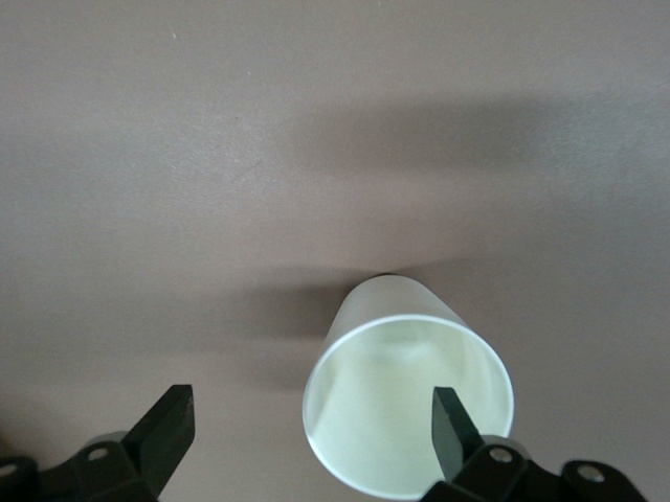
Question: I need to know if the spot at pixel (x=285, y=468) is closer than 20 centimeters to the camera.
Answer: No.

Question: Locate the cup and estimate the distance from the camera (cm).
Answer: (x=403, y=404), 19.6 centimeters

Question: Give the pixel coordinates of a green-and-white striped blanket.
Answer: I'd need a view that shows the green-and-white striped blanket, and this one doesn't.

